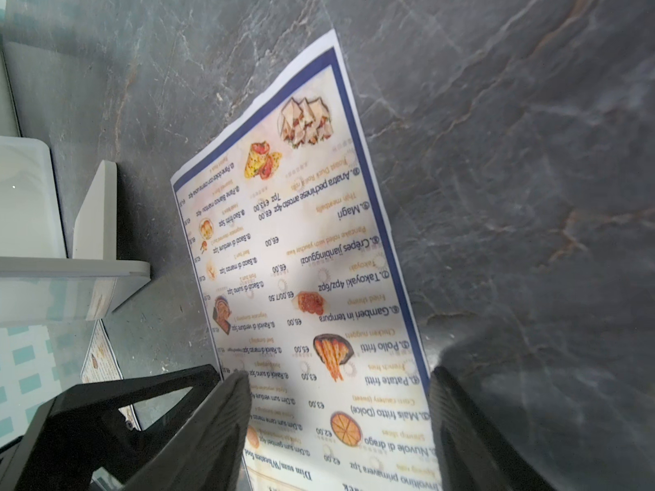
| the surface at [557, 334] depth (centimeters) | 7.5 |
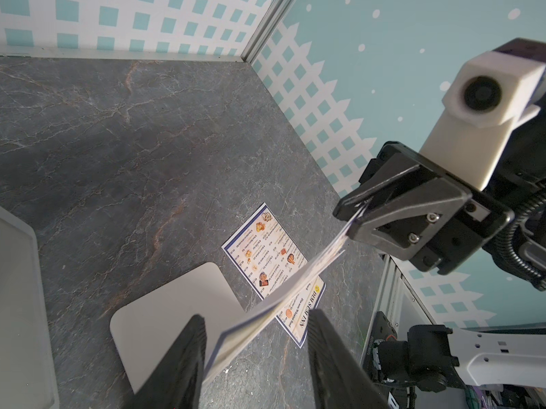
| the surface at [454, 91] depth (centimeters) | 16.4 |
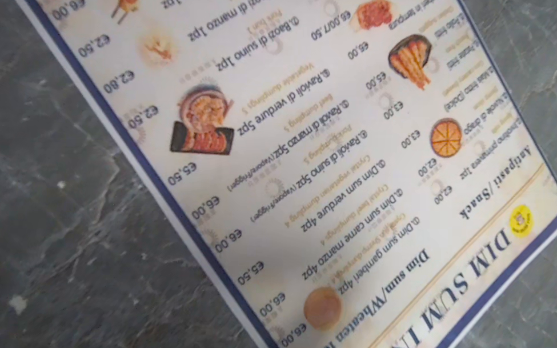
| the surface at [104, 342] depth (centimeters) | 11.6 |
